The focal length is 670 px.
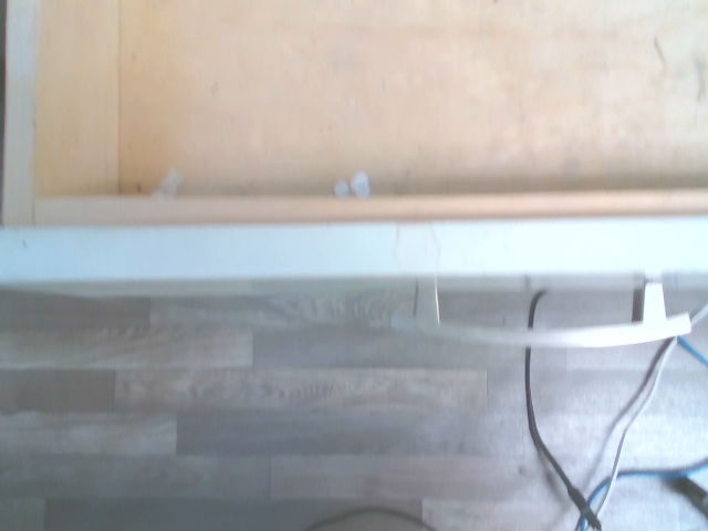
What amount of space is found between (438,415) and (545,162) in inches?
30.59

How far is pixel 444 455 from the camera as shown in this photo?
41.73 inches

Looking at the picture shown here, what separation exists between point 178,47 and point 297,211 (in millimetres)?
146

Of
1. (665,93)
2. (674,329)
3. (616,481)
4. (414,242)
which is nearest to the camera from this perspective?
(414,242)

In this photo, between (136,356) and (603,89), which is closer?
(603,89)

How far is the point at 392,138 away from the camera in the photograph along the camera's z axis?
35.0 cm

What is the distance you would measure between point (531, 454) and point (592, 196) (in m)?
0.88

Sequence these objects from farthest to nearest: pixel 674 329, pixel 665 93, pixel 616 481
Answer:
pixel 616 481 → pixel 665 93 → pixel 674 329

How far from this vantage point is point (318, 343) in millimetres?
1081

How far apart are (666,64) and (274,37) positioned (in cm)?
20.2

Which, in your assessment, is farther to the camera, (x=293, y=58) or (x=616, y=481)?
(x=616, y=481)

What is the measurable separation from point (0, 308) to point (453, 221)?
105.6 cm

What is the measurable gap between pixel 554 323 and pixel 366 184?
0.80 m

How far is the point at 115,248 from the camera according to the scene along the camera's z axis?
9.77 inches

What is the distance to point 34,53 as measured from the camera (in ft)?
0.88

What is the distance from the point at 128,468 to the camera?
3.529 feet

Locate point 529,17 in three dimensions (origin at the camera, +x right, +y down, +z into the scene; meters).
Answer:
(0.090, -0.125, 0.349)

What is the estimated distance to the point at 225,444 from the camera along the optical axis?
42.22 inches

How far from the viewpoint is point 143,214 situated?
26.3 centimetres

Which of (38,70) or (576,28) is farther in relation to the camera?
(576,28)

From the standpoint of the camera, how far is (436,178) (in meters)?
0.35

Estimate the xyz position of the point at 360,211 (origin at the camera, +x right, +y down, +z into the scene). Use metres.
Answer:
(0.002, -0.019, 0.260)

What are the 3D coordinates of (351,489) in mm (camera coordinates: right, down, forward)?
(-6, 361, 1060)
